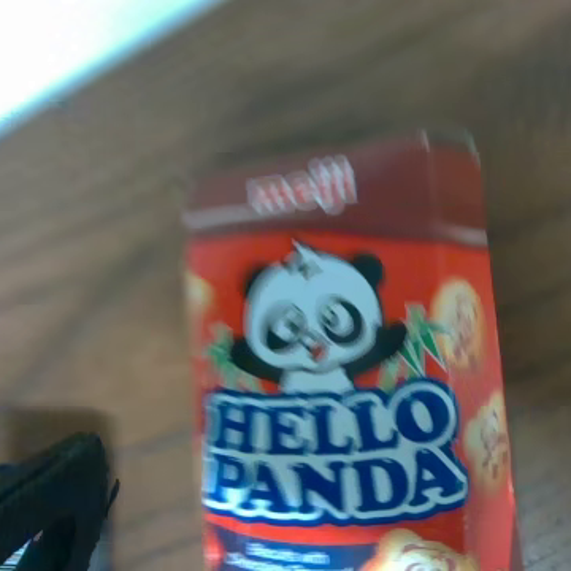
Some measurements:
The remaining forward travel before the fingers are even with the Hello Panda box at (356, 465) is 10 mm.
